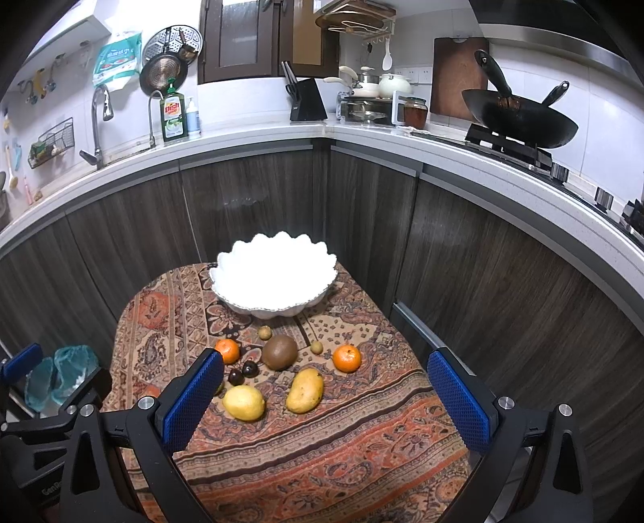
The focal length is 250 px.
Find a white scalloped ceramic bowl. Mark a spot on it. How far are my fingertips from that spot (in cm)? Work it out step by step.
Where the fingertips would meet: pixel (327, 345), depth ≈ 12.9 cm
White scalloped ceramic bowl: pixel (280, 274), depth ≈ 60.3 cm
Ahead = object depth − fingertip depth = 60.3 − 12.9 = 47.4 cm
Right of the fingertips ≈ -11.0 cm
Down from the fingertips ≈ -4.2 cm
Total distance = √(ahead² + right² + down²) = √(47.4² + (-11.0)² + (-4.2)²) = 48.8 cm
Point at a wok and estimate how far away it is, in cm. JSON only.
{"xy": [506, 113], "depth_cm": 32.9}
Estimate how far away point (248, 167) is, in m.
0.64
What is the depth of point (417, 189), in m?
0.45
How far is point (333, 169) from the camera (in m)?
0.70
